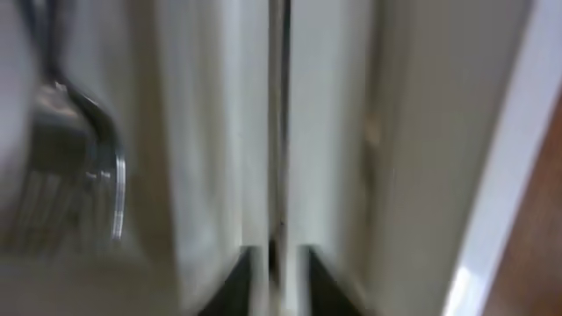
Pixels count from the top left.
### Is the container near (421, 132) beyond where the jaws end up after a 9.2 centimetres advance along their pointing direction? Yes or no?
No

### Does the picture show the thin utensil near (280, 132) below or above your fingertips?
In the picture, the thin utensil near (280, 132) is above the fingertips.

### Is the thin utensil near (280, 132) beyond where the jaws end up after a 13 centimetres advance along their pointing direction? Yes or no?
No

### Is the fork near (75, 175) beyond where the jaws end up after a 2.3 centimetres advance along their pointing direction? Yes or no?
Yes

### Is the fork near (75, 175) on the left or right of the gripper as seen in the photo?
I'm going with left.

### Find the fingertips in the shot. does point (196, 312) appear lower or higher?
Point (196, 312) is lower in the shot.

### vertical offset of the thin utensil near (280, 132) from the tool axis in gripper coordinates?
The gripper should go 2.5 centimetres up.

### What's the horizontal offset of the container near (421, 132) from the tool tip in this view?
It comes to 6.8 centimetres right.

